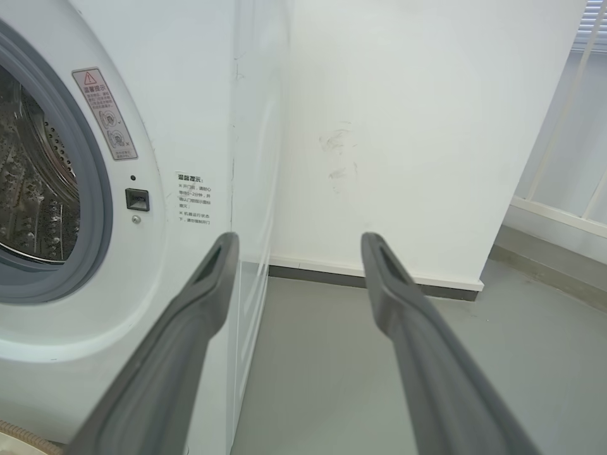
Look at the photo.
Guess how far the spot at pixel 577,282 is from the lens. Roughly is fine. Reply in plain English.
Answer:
Somewhere near 44 in.
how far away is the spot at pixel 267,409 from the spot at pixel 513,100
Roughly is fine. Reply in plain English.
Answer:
Just about 37 in.
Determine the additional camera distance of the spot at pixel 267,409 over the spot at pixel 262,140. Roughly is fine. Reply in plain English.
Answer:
Something like 8 in.
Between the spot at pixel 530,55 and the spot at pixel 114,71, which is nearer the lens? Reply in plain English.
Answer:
The spot at pixel 114,71, it seems.
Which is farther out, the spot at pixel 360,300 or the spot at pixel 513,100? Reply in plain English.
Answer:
The spot at pixel 360,300 lies farther out.
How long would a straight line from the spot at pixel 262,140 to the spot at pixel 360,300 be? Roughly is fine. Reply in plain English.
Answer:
My estimate is 27 in.
